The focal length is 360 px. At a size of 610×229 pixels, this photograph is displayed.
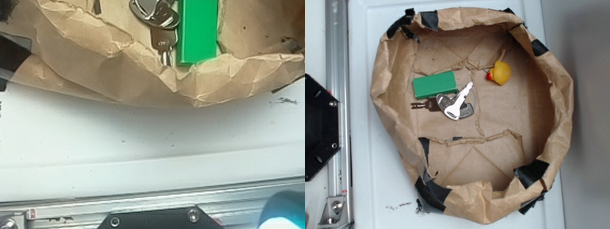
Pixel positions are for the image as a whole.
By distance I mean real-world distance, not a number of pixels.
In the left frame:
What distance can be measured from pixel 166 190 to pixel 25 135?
12.5 cm

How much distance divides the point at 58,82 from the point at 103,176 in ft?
0.297

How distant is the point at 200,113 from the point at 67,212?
0.136 meters

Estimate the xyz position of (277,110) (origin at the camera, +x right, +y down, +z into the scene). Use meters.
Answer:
(0.104, -0.004, 0.302)

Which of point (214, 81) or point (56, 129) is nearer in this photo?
point (214, 81)

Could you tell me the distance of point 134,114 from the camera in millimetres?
292

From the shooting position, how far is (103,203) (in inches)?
11.38

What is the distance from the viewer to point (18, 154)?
0.283 m

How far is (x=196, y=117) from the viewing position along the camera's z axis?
29.6 centimetres

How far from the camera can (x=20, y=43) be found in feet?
0.702

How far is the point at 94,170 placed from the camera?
287 millimetres

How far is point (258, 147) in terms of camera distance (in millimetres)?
299

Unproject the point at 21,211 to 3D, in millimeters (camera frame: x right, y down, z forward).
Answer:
(-106, 79, 282)

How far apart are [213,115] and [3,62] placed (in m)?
0.169

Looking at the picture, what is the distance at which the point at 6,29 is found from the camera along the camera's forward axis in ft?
0.674

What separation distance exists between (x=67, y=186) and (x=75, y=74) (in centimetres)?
10.9

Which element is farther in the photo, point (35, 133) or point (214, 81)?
point (35, 133)

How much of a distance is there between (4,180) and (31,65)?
0.105 meters

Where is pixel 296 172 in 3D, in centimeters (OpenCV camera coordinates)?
(11.8, 4.8, 30.1)

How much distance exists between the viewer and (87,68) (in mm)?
208

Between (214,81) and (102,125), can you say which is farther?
(102,125)
